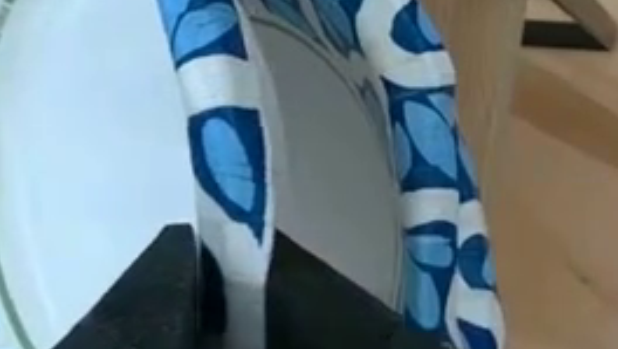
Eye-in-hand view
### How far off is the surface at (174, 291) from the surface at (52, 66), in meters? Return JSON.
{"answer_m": 0.118}

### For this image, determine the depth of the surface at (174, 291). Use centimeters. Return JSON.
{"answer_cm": 8.2}

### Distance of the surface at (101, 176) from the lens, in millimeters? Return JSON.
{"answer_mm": 173}

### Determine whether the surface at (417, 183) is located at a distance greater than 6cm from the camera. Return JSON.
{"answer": true}

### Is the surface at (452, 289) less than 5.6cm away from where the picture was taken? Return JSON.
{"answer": false}

